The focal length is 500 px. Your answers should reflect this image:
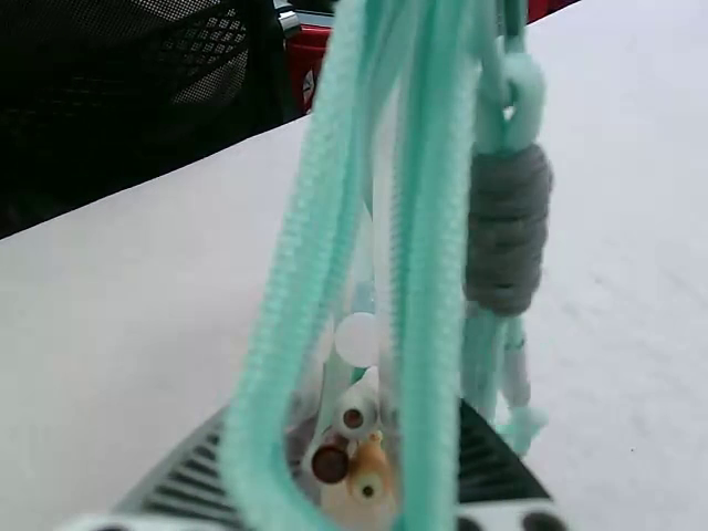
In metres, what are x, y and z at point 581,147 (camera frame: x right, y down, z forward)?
(0.148, -0.079, 0.330)

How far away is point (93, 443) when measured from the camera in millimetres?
272

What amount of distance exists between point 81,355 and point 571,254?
297 millimetres

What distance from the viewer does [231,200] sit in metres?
0.360

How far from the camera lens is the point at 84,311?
326 millimetres

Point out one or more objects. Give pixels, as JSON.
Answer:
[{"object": "stationery", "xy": [352, 418]}]

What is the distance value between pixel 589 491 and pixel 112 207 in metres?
0.357

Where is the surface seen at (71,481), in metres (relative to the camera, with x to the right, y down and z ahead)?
(-0.149, 0.112, 0.262)

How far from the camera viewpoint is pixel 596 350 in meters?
0.251

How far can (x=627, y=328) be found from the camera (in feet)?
0.837

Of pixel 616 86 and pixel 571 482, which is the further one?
pixel 616 86

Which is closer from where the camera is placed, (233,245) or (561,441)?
(561,441)

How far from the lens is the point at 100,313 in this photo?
32.2cm

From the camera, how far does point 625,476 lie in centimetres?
21.8

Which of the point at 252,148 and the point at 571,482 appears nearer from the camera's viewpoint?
the point at 571,482

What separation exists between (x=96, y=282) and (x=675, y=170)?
37.8 centimetres

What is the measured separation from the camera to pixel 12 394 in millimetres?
300

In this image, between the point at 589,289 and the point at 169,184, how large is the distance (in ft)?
0.984
